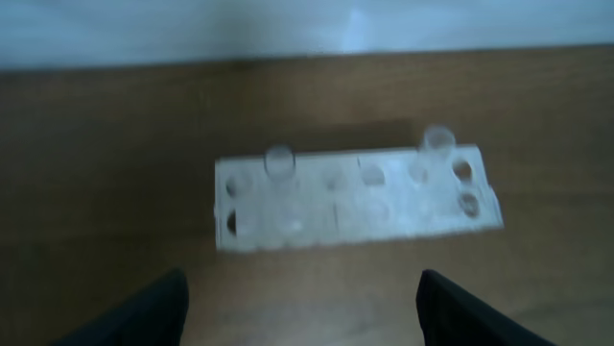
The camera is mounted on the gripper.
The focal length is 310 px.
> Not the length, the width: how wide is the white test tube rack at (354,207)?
~5.8 centimetres
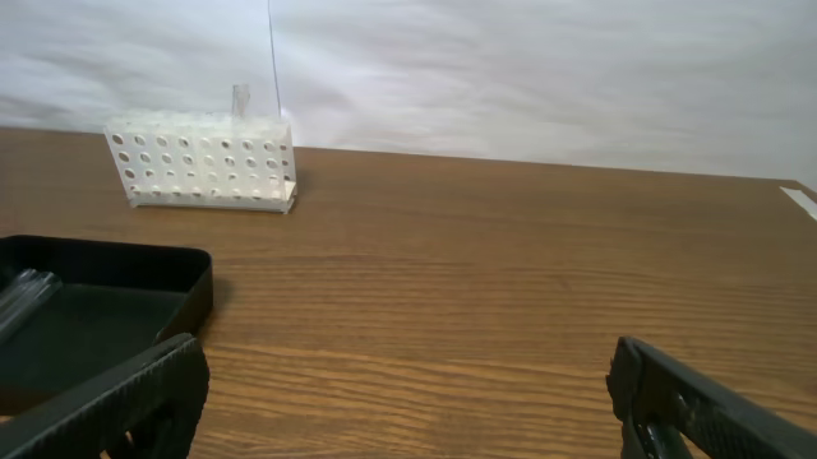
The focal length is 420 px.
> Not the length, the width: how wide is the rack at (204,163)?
~10.1 centimetres
